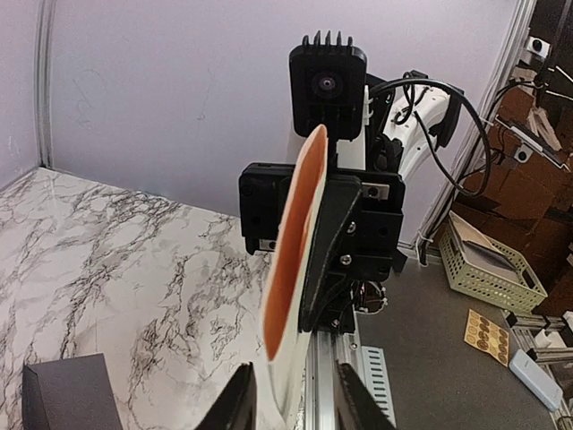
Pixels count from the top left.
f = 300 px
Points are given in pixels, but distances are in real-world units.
For the log: distance between the spot at (393, 327) and the spot at (280, 191)?
41.1 cm.

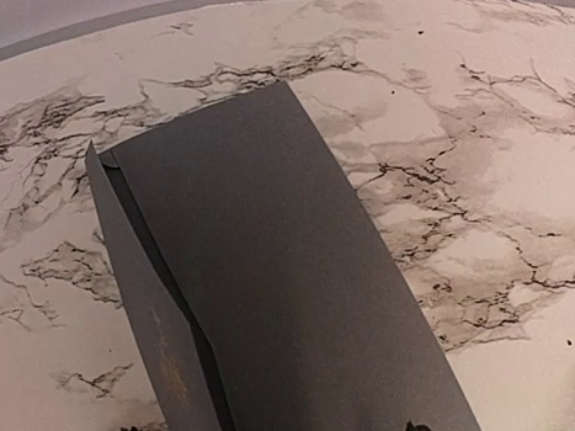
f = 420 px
For the log: distance between the spot at (569, 275) and the spot at (520, 282)?
3.0 cm.

